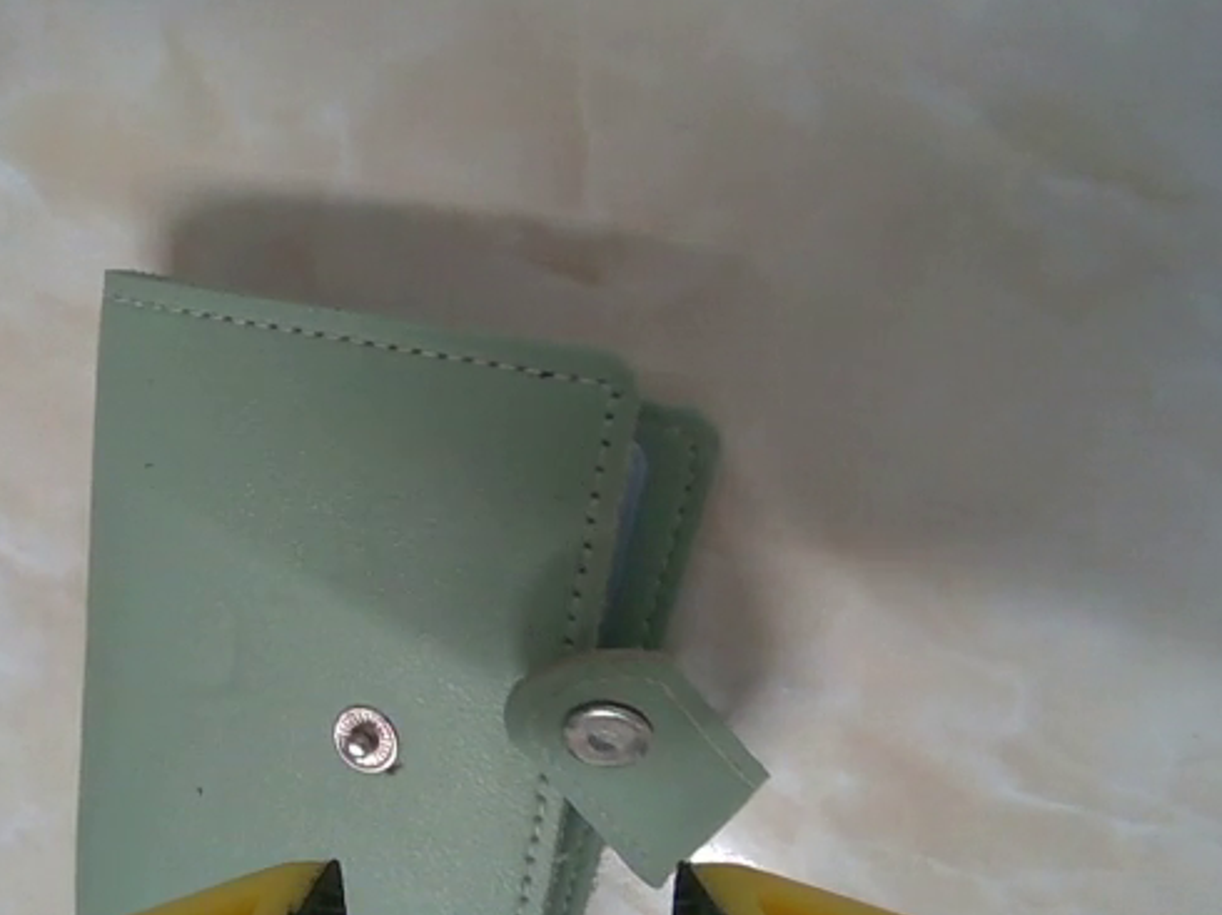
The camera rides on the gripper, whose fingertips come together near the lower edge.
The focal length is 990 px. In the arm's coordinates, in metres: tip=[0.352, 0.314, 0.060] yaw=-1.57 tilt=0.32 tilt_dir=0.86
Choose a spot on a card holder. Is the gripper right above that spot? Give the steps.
Card holder: at (330, 679)
Going straight down, the gripper lands at: (561, 781)
Offset right in the picture ≈ -0.031 m
Offset up in the picture ≈ 0.010 m
Picture right, in the arm's axes = (cos(yaw), sin(yaw)) = (cos(-1.57), sin(-1.57)) = (0.001, -1.000)
Picture up, in the arm's axes = (-sin(yaw), cos(yaw)) = (1.000, 0.001)
Move = offset right × picture right + offset up × picture up = -0.031 × (0.001, -1.000) + 0.010 × (1.000, 0.001) = (0.010, 0.031) m
Target = tip + move = (0.352, 0.314) + (0.010, 0.031) = (0.362, 0.345) m
Length of the move = √(0.010² + 0.031²) = 0.033 m
Lined up (within 0.02 m)? 0.033 ≥ 0.02, so no
